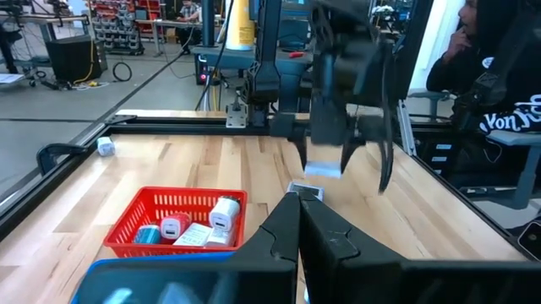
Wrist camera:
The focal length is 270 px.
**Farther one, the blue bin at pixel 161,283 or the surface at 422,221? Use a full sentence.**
Looking at the blue bin at pixel 161,283 and the surface at 422,221, the one further back is the surface at 422,221.

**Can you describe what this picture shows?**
A robot gripper reaches over a wooden tabletop holding a basket of small items, with another robot arm across the table and a workshop-like room behind.

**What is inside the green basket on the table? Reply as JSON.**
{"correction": "The basket is red, not green.", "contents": "several small items, mostly white, with some red and teal coloring"}

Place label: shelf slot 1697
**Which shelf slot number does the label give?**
The label gives shelf slot 1697.

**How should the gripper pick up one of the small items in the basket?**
Grip it gently from above.

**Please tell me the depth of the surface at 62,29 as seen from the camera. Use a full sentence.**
The camera depth at the surface at 62,29 is 362.8 centimetres.

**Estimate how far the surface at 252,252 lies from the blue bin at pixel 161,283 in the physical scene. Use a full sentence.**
A straight line from the blue bin at pixel 161,283 to the surface at 252,252 would be 2.8 centimetres long.

